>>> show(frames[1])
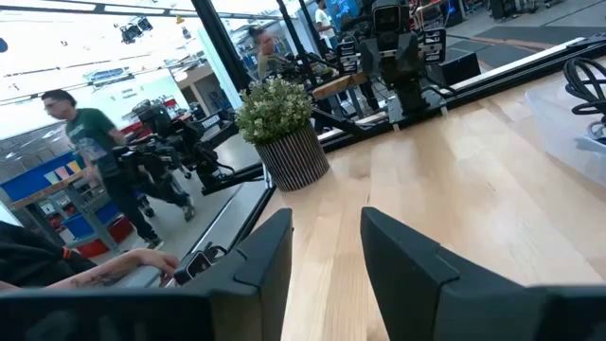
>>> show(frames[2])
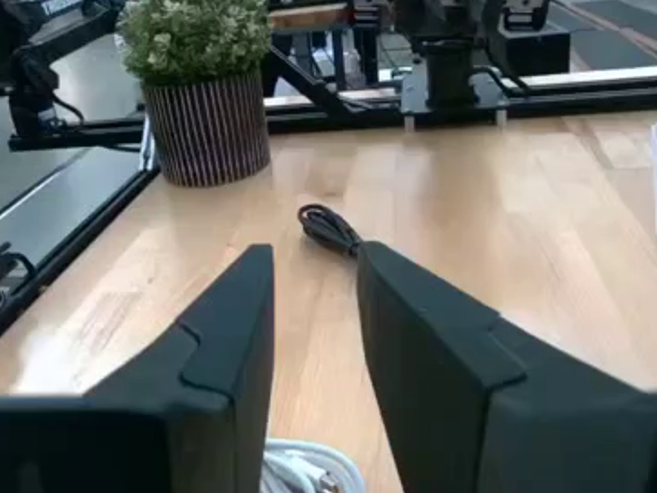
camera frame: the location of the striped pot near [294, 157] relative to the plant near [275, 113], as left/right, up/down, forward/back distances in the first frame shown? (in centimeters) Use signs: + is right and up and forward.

(3.5, -8.2, 2.8)

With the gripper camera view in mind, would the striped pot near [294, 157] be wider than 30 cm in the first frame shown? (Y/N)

N

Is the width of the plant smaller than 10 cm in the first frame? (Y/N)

N

